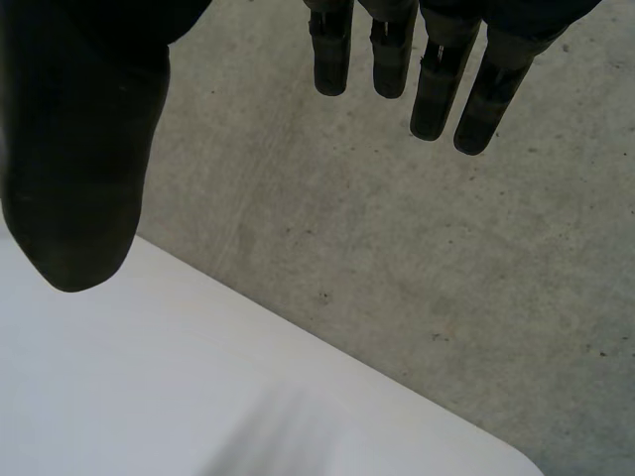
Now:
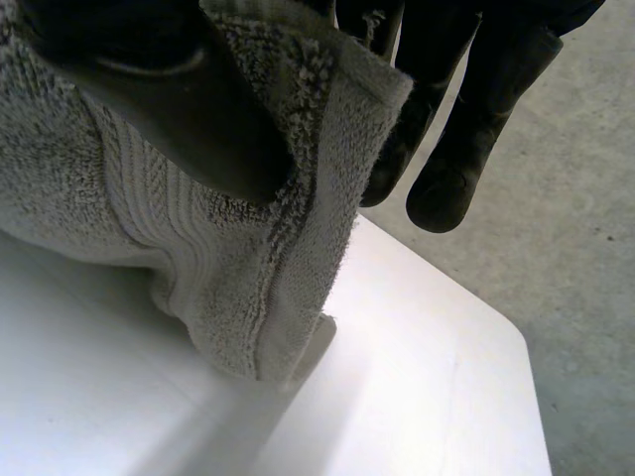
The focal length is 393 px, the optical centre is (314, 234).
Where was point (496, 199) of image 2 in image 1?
[484, 325]
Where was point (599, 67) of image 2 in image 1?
[556, 195]
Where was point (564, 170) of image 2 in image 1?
[544, 291]
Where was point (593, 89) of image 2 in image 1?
[555, 215]
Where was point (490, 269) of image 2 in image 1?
[490, 397]
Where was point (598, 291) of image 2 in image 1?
[604, 409]
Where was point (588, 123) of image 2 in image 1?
[558, 245]
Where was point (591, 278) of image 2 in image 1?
[594, 396]
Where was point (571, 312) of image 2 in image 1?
[582, 436]
